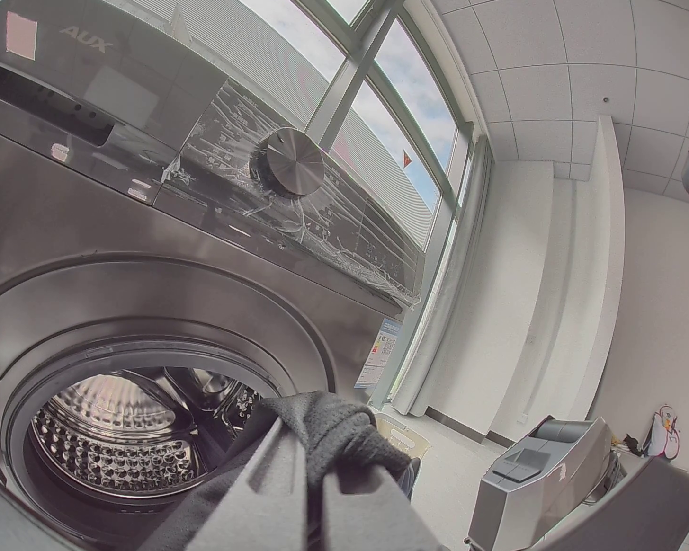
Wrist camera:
the surface at (212,404) → the surface at (509,168) length: 3157 millimeters
distance camera to the surface at (174,216): 136 millimeters
the surface at (157,250) z distance from camera: 134 millimeters
nearer item, the surface at (212,404) vs the surface at (367,96): the surface at (212,404)
more remote of the surface at (177,156) and the surface at (509,168): the surface at (509,168)
camera-to-surface at (432,209) distance: 2135 millimeters
